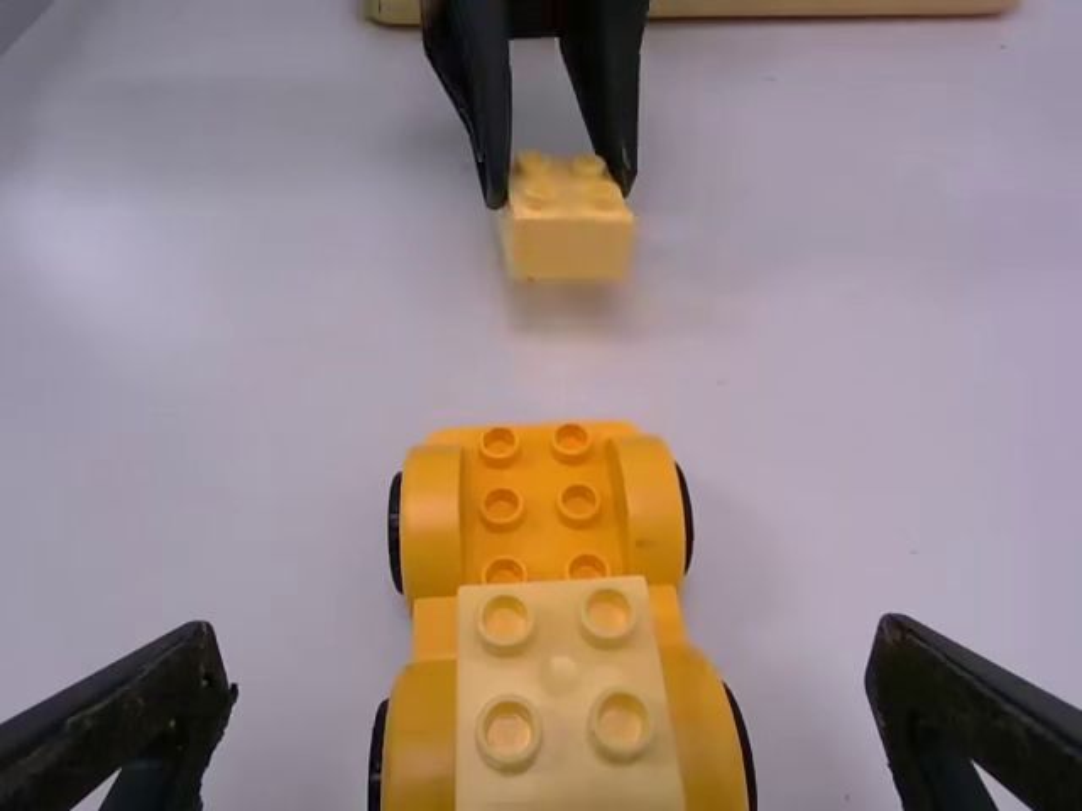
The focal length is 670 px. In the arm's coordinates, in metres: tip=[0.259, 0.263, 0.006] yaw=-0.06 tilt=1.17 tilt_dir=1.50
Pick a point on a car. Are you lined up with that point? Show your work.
Car: pixel (541, 536)
Going straight down, the gripper lands at: (546, 676)
Error right in the image ~ 0.000 m
Error up in the image ~ 0.034 m
Image right, in the arm's axes = (cos(yaw), sin(yaw)) = (cos(-0.06), sin(-0.06)) = (0.998, -0.060)
Image up, in the arm's axes = (-sin(yaw), cos(yaw)) = (0.060, 0.998)
Move = error right * image right + error up * image up = 0.000 * (0.998, -0.060) + 0.034 * (0.060, 0.998) = (0.002, 0.034) m
Goal = tip + move = (0.259, 0.263) + (0.002, 0.034) = (0.261, 0.297) m
Distance to move = sqrt(0.002**2 + 0.034**2) = 0.034 m
Lined up (within 0.02 m)? 0.034 >= 0.02, so no
